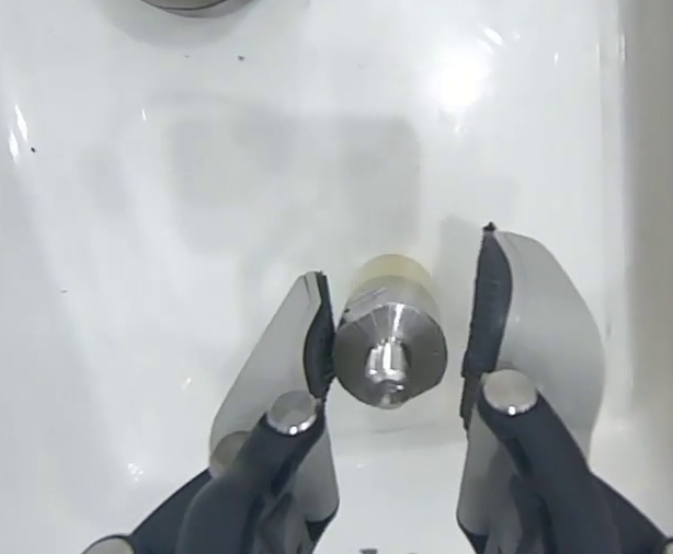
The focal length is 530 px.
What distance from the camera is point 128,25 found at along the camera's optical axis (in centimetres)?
14.6

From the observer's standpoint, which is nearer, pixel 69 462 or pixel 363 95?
pixel 363 95

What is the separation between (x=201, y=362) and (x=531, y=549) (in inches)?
4.80

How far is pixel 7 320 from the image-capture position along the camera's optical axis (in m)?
0.17

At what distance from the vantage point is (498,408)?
85mm

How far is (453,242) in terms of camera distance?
148mm

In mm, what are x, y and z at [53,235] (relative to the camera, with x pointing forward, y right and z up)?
(165, -81, 12)

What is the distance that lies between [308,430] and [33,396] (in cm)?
13.1

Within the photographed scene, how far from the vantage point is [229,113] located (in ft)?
0.48

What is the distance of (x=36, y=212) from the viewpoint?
164 millimetres

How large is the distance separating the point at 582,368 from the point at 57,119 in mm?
150

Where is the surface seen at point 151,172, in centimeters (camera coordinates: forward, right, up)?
(15.6, -5.1, 2.9)

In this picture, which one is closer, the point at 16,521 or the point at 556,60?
the point at 556,60

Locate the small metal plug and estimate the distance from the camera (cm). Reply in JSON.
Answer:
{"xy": [386, 353], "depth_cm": 10.7}

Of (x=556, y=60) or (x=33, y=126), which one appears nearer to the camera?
(x=556, y=60)

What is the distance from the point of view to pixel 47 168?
0.16 metres

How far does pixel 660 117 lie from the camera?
0.395 feet

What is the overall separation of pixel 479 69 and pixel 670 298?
3.19 inches
